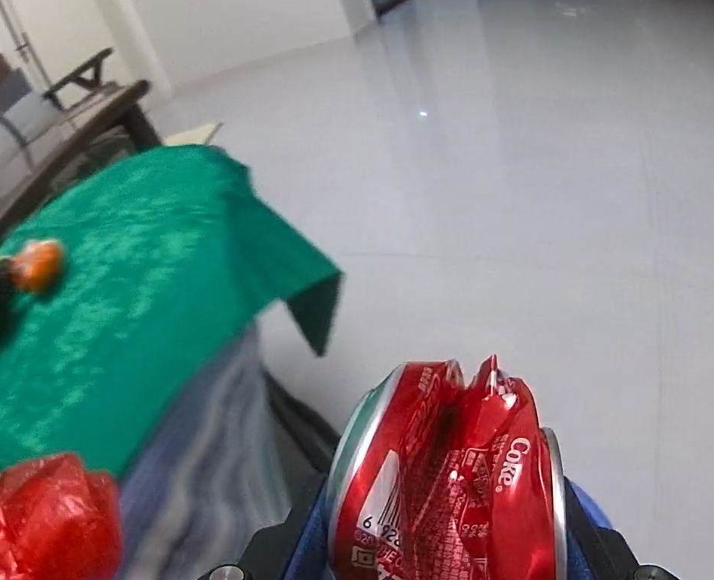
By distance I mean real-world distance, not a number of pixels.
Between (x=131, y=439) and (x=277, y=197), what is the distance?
1.097 metres

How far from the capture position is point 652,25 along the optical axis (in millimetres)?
1706

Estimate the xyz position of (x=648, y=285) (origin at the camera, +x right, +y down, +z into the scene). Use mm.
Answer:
(484, -22, 683)

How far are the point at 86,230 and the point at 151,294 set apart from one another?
20.9cm

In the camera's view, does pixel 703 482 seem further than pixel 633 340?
No

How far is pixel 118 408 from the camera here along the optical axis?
20.8 centimetres

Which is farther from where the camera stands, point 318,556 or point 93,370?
point 93,370

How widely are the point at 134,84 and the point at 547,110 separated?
1066 mm

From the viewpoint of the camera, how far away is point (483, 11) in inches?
89.00

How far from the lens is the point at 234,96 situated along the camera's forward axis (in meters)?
2.158

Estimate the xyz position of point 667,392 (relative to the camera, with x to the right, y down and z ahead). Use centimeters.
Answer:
(43.2, 13.2, 54.2)

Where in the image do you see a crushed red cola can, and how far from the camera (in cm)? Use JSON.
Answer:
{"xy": [456, 533], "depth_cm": 8.3}

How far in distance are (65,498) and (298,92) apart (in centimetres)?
199.0

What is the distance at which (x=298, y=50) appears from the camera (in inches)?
96.02

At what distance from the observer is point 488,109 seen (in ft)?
4.210

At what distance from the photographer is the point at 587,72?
136.4cm

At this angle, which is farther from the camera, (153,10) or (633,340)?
(153,10)

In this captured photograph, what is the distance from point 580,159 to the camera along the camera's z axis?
39.01 inches
